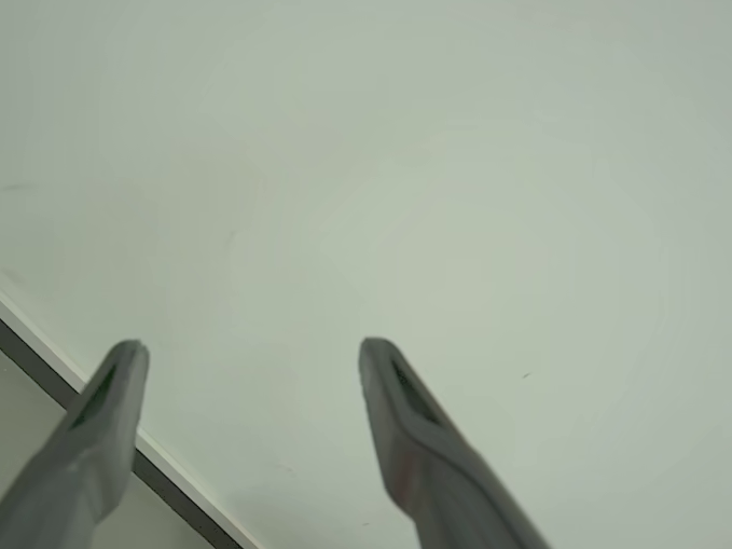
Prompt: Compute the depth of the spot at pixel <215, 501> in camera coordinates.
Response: 80.2 cm

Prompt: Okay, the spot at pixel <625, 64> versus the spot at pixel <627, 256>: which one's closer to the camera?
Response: the spot at pixel <625, 64>

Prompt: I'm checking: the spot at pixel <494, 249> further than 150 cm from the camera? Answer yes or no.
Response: no

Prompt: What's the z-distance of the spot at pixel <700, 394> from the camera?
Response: 81.6 cm

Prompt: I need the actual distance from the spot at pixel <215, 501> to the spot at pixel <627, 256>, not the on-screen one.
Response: 66.1 cm

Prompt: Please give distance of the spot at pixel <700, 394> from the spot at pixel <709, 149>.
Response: 35.8 cm

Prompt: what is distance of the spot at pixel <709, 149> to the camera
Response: 62.8 cm

